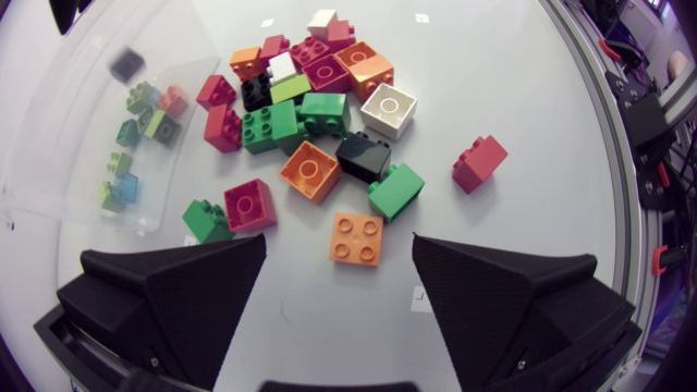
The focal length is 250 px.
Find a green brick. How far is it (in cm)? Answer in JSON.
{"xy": [393, 194], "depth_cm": 14.4}
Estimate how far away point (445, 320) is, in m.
0.07
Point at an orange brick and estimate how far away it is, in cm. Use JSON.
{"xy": [356, 233], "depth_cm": 15.3}
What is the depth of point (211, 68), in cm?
25.1
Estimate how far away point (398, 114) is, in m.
0.17
